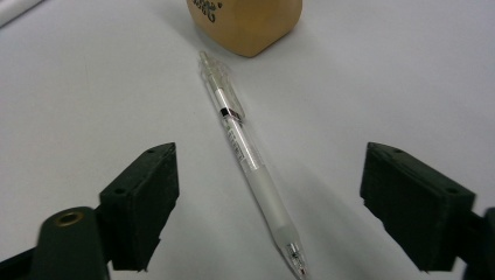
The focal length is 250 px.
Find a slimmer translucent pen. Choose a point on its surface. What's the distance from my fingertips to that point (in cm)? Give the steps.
Where the fingertips would meet: pixel (267, 154), depth ≈ 11.2 cm
Slimmer translucent pen: pixel (284, 233), depth ≈ 12.2 cm
Forward = object depth − fingertip depth = 12.2 − 11.2 = 1.0 cm
Right of the fingertips ≈ 0.9 cm
Down from the fingertips ≈ 3.9 cm
Distance = √(forward² + right² + down²) = √(1.0² + 0.9² + 3.9²) = 4.1 cm
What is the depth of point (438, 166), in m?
0.136
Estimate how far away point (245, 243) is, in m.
0.124
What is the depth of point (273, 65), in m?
0.175
